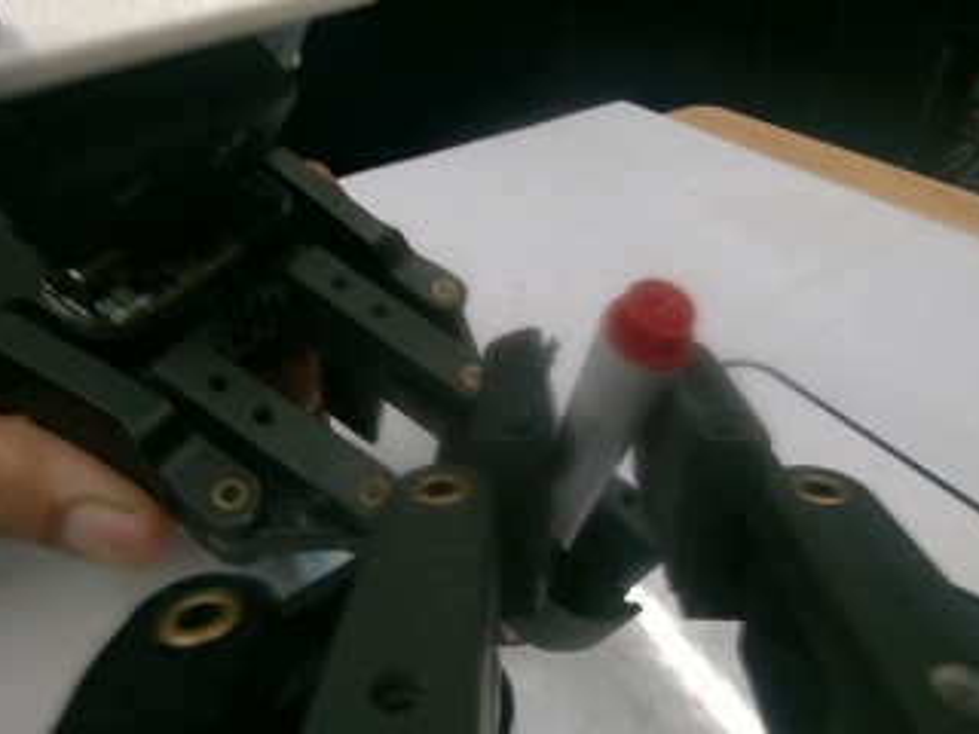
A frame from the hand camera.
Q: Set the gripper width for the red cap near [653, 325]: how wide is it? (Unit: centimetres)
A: Roughly 1.1 centimetres.
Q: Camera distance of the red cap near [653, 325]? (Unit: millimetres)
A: Roughly 77 millimetres.
